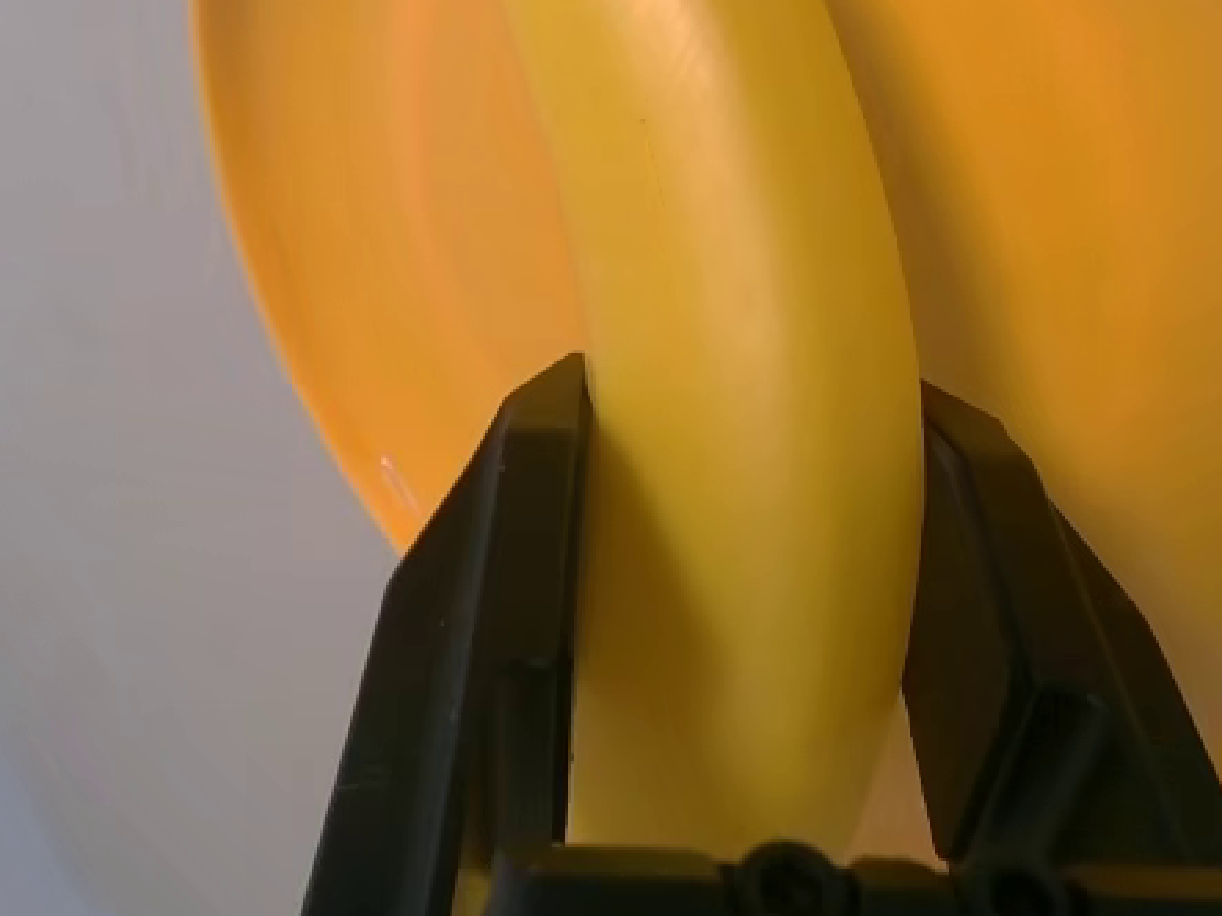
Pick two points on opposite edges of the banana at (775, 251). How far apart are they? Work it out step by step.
Physical size ≈ 2.9 cm
Edges: (575, 273), (894, 239)
Size in pixels = √((894 - 575)² + (273 - 239)²) = 321 px
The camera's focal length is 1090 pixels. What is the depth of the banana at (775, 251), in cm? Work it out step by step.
Distance from the camera = focal length · physical size / size in pixels = 1090 · 2.9 / 321 = 9.8 cm
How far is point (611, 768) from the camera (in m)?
0.107
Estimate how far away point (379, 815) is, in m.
0.073
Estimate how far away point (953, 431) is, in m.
0.105
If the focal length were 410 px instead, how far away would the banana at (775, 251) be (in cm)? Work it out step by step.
Distance from the camera = focal length · physical size / size in pixels = 410 · 2.9 / 321 = 3.7 cm
